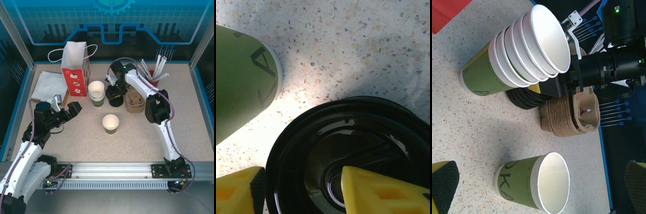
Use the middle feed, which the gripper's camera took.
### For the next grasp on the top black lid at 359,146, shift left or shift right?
right

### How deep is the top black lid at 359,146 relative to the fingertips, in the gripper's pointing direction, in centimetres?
0.6 centimetres

